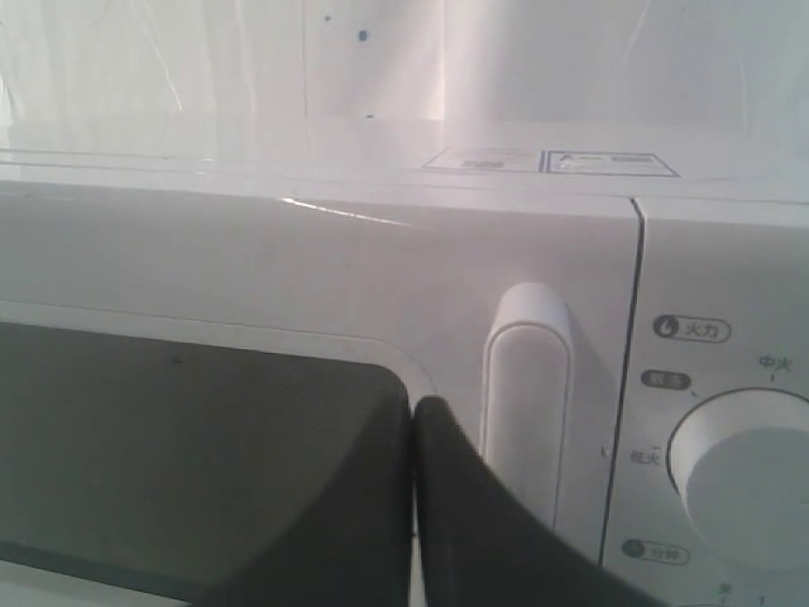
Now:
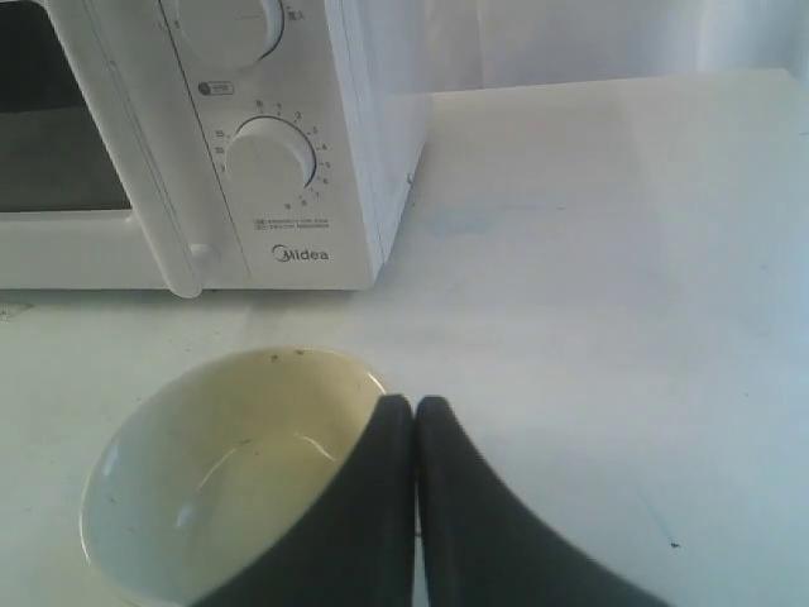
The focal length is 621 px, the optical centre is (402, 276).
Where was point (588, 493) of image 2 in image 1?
out of view
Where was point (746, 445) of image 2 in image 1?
out of view
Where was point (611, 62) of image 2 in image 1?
out of view
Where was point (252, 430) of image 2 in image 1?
out of view
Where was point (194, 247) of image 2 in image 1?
out of view
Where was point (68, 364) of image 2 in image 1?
out of view
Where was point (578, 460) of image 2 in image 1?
out of view
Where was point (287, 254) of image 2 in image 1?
out of view
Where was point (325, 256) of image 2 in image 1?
out of view
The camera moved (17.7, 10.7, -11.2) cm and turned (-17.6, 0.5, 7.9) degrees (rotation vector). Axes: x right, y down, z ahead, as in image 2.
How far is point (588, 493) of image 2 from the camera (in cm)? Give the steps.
Match in image 1: out of view, so can't triangulate
Depth by eye ~ 26.6 cm
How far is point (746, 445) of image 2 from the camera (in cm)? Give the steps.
Match in image 1: out of view, so can't triangulate
Depth by eye ~ 27.6 cm
